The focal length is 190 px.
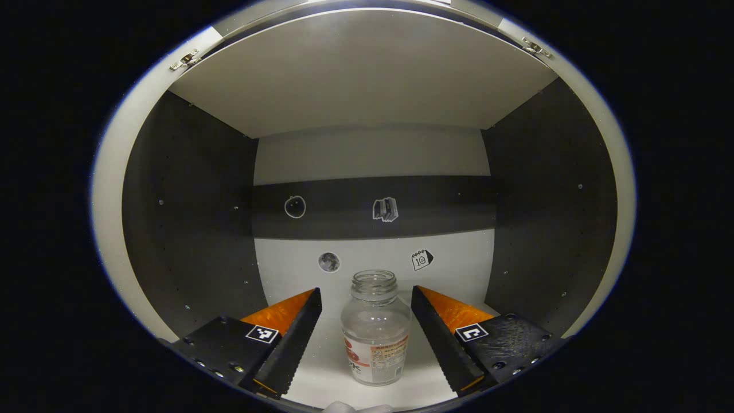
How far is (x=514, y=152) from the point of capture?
0.218m

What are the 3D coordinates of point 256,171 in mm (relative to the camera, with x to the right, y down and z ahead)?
(-218, -83, 300)

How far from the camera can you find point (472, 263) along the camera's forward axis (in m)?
0.304

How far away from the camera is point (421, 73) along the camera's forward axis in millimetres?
155

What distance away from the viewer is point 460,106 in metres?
0.224

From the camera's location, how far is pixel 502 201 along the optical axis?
0.271 m

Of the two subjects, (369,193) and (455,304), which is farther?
(369,193)

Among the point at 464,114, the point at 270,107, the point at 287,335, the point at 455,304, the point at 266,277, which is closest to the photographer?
the point at 287,335

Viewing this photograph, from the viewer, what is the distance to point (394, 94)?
8.12 inches

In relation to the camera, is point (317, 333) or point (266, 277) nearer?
point (317, 333)

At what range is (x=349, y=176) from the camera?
301 mm

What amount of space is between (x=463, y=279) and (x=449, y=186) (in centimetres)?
20.2

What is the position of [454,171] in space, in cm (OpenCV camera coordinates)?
(15.0, -7.8, 30.4)

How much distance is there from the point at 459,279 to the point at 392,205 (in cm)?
20.9

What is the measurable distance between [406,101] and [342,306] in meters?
0.404

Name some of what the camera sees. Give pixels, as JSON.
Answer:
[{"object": "clear glass bottle", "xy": [375, 335]}, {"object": "white cabinet shelf", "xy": [321, 381]}]

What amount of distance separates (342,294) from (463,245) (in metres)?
0.241

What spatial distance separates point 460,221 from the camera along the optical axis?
303mm
